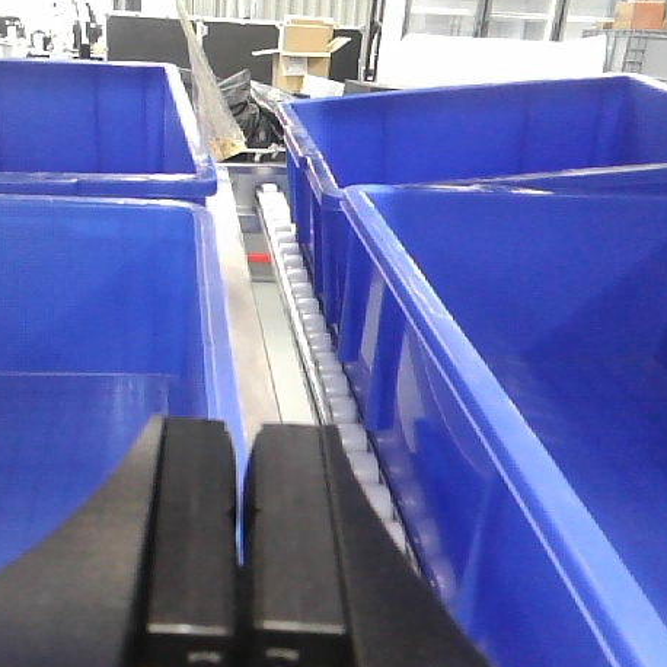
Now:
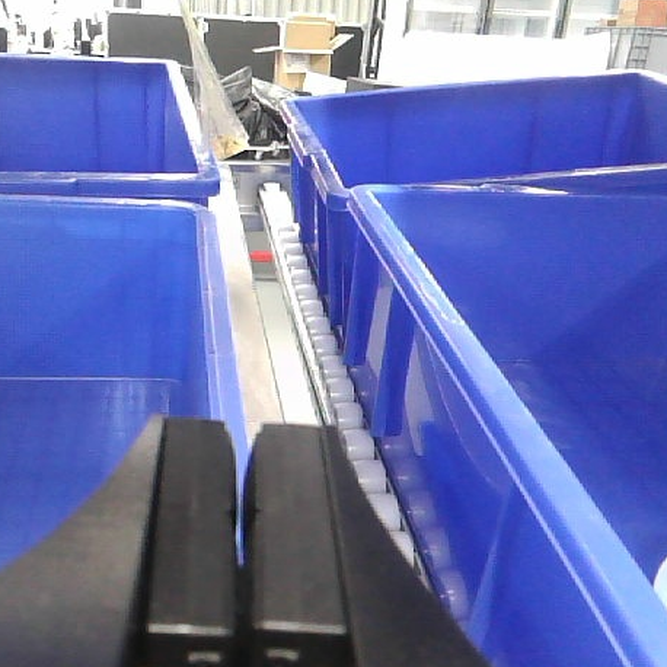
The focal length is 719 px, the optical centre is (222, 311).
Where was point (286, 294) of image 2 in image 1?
[282, 293]
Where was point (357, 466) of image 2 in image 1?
[351, 459]
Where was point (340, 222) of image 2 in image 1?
[334, 221]
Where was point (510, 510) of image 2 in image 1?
[493, 494]
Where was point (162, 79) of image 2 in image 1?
[161, 82]
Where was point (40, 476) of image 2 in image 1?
[41, 469]
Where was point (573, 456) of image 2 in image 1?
[561, 449]
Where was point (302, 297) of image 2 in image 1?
[298, 296]
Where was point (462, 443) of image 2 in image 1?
[450, 433]
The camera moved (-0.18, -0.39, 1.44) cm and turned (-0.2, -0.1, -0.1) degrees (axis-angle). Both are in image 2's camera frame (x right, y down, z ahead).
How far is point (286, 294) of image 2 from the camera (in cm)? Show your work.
In image 1: (282, 293)
Lens distortion: small
With the camera's turn undone = (282, 293) rotated by (0.2, 0.1, 0.1) degrees = (283, 291)
Disparity in x = 283 - 286 = -3 px, too small to triangulate
Estimated depth ≈ 82.5 cm
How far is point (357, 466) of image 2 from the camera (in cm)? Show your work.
In image 1: (351, 459)
Lens distortion: small
With the camera's turn undone = (351, 459) rotated by (0.2, 0.1, 0.1) degrees = (352, 457)
Disparity in y = 457 - 466 = -9 px, too small to triangulate
Estimated depth ≈ 54.8 cm
